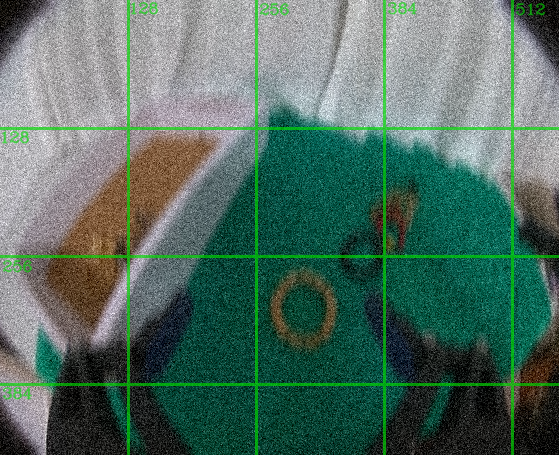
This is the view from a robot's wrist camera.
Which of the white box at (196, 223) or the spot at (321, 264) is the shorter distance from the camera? the white box at (196, 223)
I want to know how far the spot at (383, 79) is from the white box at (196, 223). ~499 millimeters
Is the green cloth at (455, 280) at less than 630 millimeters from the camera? yes
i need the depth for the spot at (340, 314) ~243 millimeters
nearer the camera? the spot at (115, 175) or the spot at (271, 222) the spot at (271, 222)
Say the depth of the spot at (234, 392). ~181 millimeters
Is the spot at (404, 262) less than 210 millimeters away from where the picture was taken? no
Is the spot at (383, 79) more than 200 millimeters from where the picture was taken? yes
